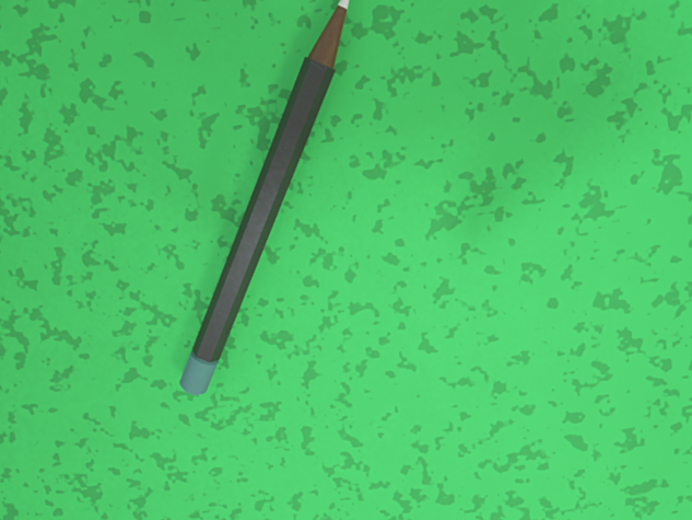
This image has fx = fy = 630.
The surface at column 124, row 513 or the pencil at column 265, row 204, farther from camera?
The surface at column 124, row 513.

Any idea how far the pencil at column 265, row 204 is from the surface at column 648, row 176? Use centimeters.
12.3 cm.

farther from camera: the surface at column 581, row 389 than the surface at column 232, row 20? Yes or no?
Yes.

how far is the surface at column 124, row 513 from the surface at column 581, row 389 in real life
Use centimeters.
17.9 cm.

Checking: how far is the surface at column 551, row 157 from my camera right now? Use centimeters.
20.3 cm.

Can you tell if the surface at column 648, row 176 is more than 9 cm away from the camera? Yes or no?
Yes.

